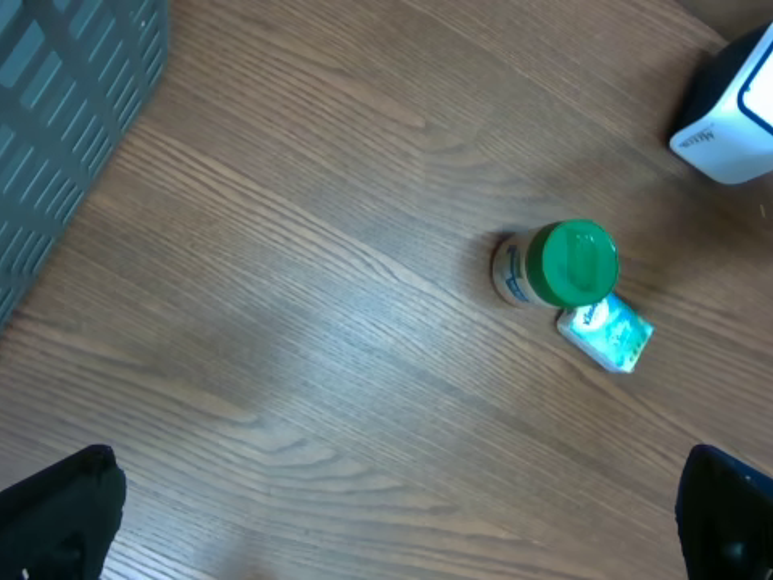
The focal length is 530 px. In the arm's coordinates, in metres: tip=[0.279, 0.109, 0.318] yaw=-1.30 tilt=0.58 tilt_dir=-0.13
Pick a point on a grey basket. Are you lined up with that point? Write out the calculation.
Grey basket: at (7, 82)
Where the gripper would land: (269, 361)
Gap right in the image ≈ -0.110 m
Gap up in the image ≈ 0.115 m
Image right, in the arm's axes = (cos(yaw), sin(yaw)) = (cos(-1.30), sin(-1.30)) = (0.267, -0.964)
Image up, in the arm's axes = (-sin(yaw), cos(yaw)) = (0.964, 0.267)
Move = gap right × image right + gap up × image up = -0.110 × (0.267, -0.964) + 0.115 × (0.964, 0.267) = (0.081, 0.137) m
Target = tip + move = (0.279, 0.109) + (0.081, 0.137) = (0.360, 0.246) m
Length of the move = √(0.081² + 0.137²) = 0.159 m
Lined up (within 0.02 m)? 0.159 ≥ 0.02, so no
